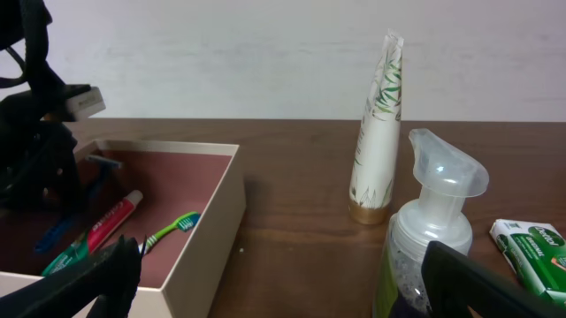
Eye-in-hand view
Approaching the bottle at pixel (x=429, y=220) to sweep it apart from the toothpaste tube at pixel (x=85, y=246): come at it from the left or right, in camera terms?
left
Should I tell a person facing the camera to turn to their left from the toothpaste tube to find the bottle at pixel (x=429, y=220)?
yes
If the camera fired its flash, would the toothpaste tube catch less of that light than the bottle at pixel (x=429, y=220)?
yes
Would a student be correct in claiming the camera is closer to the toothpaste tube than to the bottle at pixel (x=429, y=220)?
no
